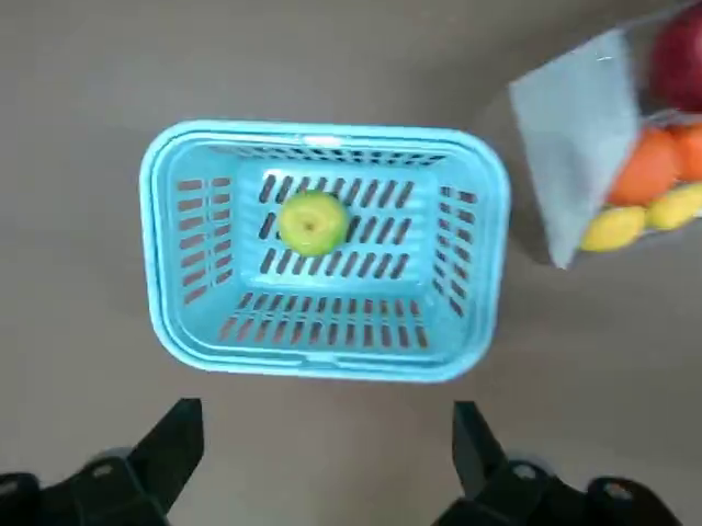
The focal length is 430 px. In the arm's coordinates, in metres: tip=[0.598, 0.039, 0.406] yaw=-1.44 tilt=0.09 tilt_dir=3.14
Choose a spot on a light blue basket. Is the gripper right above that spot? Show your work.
Light blue basket: pixel (398, 306)
Going straight down, the gripper lands at: (355, 239)
Offset right in the image ≈ 0.055 m
Offset up in the image ≈ -0.081 m
Image right, in the arm's axes = (cos(yaw), sin(yaw)) = (cos(-1.44), sin(-1.44)) = (0.130, -0.991)
Image up, in the arm's axes = (-sin(yaw), cos(yaw)) = (0.991, 0.130)
Move = offset right × image right + offset up × image up = 0.055 × (0.130, -0.991) + (-0.081) × (0.991, 0.130) = (-0.073, -0.065) m
Goal = tip + move = (0.598, 0.039) + (-0.073, -0.065) = (0.525, -0.026) m
Distance to move = √((-0.073)² + (-0.065)²) = 0.098 m
Lined up (within 0.02 m)? 0.098 ≥ 0.02, so no
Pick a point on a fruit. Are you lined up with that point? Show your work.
Fruit: pixel (313, 221)
Going straight down, the gripper lands at: (355, 239)
Offset right in the image ≈ -0.046 m
Offset up in the image ≈ 0.030 m
Image right, in the arm's axes = (cos(yaw), sin(yaw)) = (cos(-1.44), sin(-1.44)) = (0.130, -0.991)
Image up, in the arm's axes = (-sin(yaw), cos(yaw)) = (0.991, 0.130)
Move = offset right × image right + offset up × image up = -0.046 × (0.130, -0.991) + 0.030 × (0.991, 0.130) = (0.024, 0.049) m
Goal = tip + move = (0.598, 0.039) + (0.024, 0.049) = (0.622, 0.088) m
Distance to move = √(0.024² + 0.049²) = 0.055 m
Lined up (within 0.02 m)? 0.055 ≥ 0.02, so no
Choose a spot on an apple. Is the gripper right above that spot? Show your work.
Apple: pixel (676, 57)
Going straight down, the gripper lands at: (355, 239)
Offset right in the image ≈ 0.222 m
Offset up in the image ≈ 0.159 m
Image right, in the arm's axes = (cos(yaw), sin(yaw)) = (cos(-1.44), sin(-1.44)) = (0.130, -0.991)
Image up, in the arm's axes = (-sin(yaw), cos(yaw)) = (0.991, 0.130)
Move = offset right × image right + offset up × image up = 0.222 × (0.130, -0.991) + 0.159 × (0.991, 0.130) = (0.186, -0.199) m
Goal = tip + move = (0.598, 0.039) + (0.186, -0.199) = (0.784, -0.160) m
Distance to move = √(0.186² + (-0.199)²) = 0.272 m
Lined up (within 0.02 m)? 0.272 ≥ 0.02, so no
